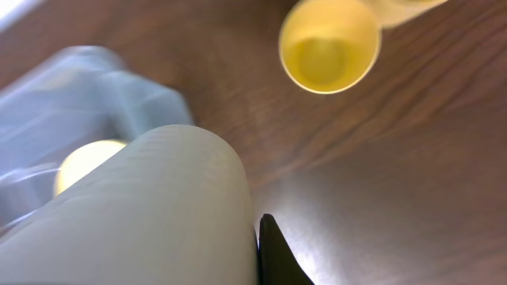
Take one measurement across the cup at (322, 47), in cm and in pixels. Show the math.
True span ≈ 7.6 cm
Edges: (279, 47), (379, 47)
Span in pixels = 379 − 279 = 100 px
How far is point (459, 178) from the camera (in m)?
0.265
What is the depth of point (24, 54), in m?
0.356
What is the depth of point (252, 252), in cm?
7.0
